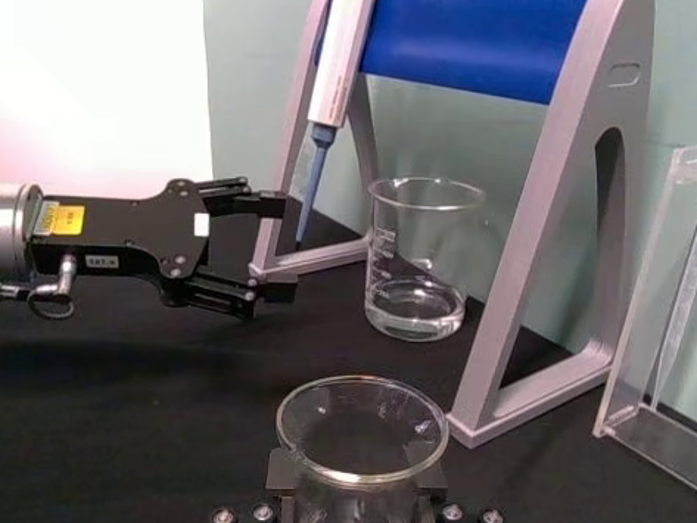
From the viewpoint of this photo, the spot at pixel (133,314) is 49.4 centimeters away.
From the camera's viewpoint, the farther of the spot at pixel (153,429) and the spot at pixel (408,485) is the spot at pixel (153,429).
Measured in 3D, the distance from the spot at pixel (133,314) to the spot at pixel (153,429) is 16.2 centimeters.
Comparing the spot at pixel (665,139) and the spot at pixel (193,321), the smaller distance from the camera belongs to the spot at pixel (665,139).
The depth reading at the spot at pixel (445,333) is 48.4 centimeters.
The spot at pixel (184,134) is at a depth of 102.4 centimeters.
